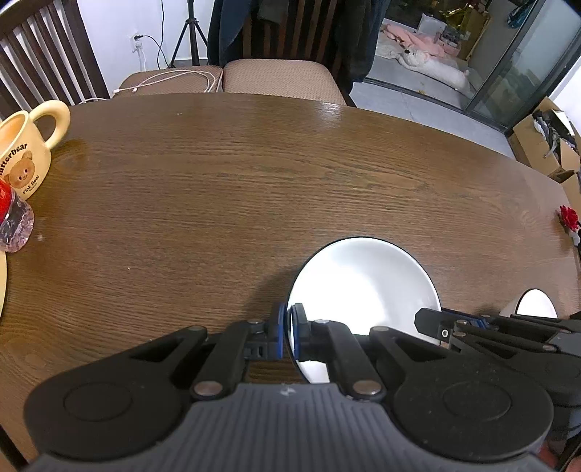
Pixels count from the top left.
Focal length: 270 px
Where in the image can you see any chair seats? x=280, y=78
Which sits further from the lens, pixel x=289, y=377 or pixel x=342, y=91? pixel x=342, y=91
